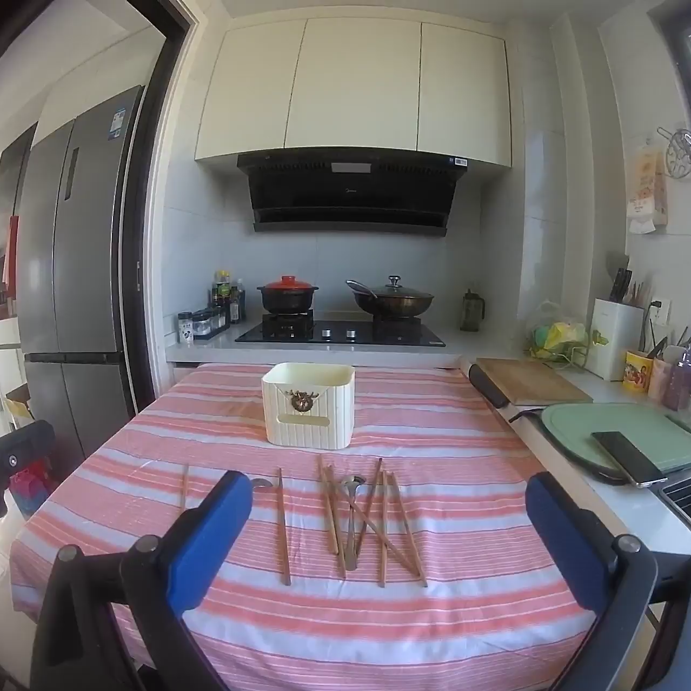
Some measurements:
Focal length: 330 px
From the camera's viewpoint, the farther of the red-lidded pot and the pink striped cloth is the red-lidded pot.
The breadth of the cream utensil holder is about 6.3 inches.
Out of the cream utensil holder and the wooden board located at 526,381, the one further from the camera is the wooden board.
